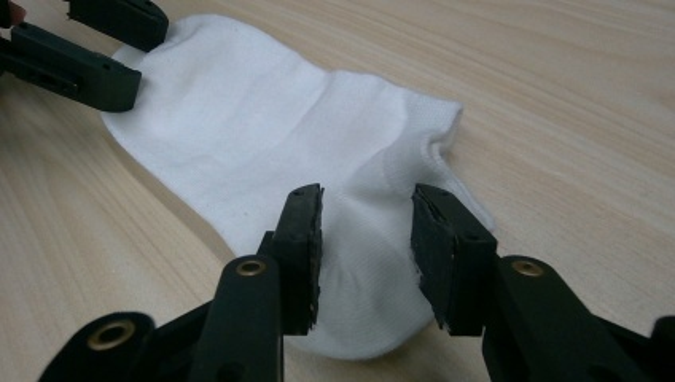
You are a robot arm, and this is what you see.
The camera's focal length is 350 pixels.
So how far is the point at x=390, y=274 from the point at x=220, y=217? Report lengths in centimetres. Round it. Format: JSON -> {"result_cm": 6}
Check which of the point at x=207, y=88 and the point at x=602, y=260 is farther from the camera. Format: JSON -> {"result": "point at x=207, y=88"}
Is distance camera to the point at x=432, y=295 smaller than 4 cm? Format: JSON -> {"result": false}
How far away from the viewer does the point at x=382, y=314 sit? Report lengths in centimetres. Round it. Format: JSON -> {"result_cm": 9}
